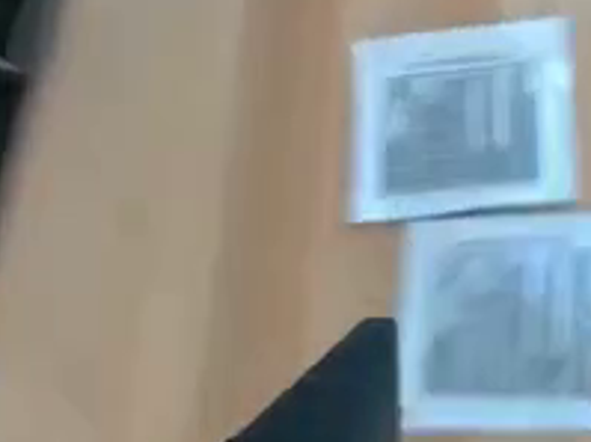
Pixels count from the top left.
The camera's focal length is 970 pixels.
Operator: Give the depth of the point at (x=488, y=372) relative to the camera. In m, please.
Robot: 0.218 meters from the camera.
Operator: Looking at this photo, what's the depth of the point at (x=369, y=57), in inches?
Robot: About 10.3 inches from the camera.
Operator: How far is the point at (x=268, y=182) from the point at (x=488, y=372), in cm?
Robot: Looks like 7.9 centimeters.
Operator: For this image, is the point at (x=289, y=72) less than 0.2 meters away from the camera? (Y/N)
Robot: N
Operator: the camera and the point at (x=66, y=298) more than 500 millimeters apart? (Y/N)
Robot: N
